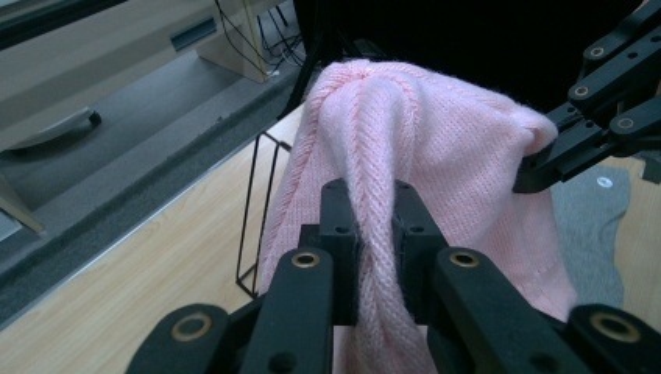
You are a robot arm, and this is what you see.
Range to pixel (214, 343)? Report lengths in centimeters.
5.5 centimeters
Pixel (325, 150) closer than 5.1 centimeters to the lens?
No
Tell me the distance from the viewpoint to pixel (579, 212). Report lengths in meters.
0.438 meters
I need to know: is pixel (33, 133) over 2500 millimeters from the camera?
No
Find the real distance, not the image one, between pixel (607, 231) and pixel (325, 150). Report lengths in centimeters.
46.0 centimeters
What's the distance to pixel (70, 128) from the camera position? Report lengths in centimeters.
156.2 centimeters
